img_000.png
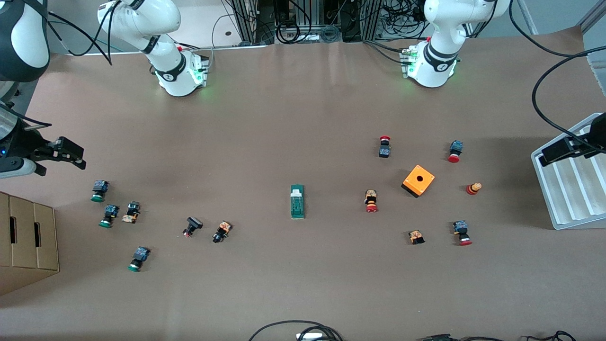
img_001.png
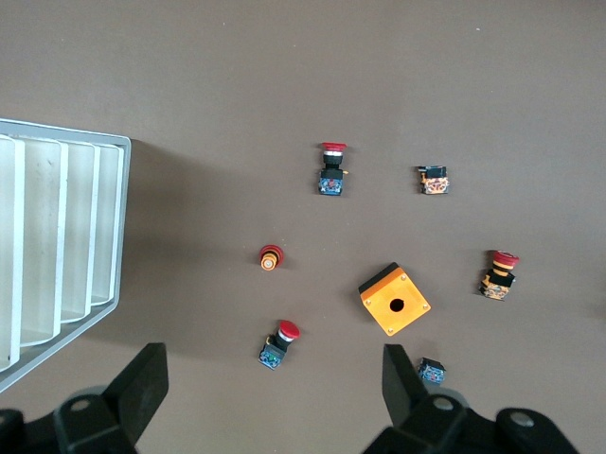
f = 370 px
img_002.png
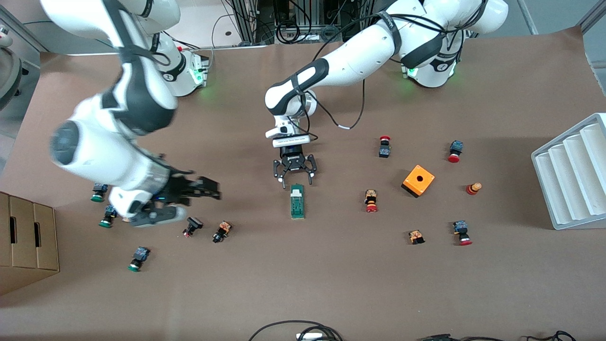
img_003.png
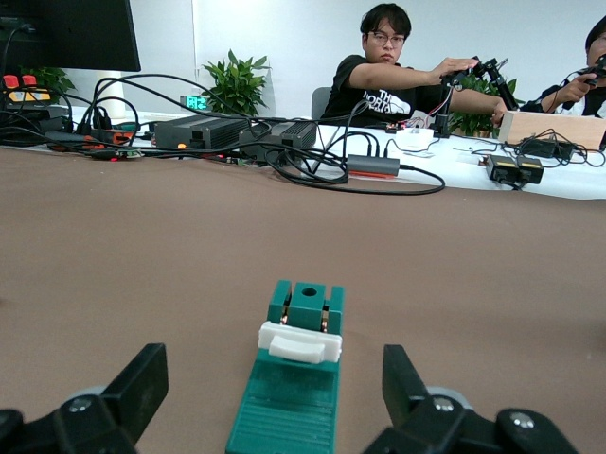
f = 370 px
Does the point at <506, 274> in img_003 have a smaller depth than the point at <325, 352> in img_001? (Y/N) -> Y
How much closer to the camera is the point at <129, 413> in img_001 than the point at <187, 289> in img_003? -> 0.176m
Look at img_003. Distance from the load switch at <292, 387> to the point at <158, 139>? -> about 0.684m
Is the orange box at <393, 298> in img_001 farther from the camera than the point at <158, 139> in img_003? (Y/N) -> N
